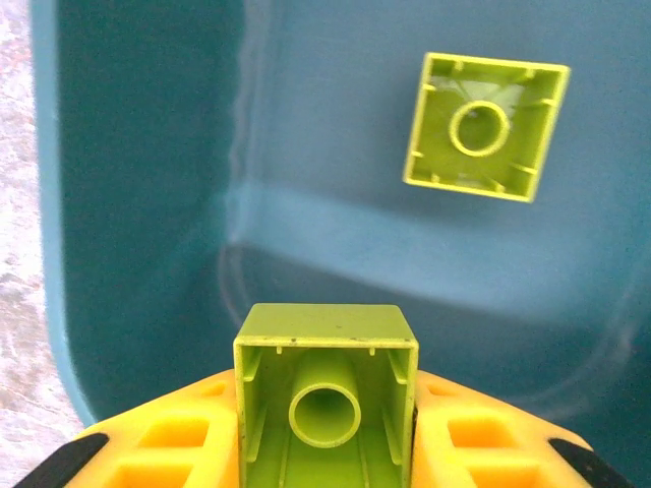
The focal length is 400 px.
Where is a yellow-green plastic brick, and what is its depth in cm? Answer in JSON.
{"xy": [486, 112], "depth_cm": 10.3}
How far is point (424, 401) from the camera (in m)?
0.074
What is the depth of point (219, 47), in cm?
11.6
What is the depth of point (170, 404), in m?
0.072
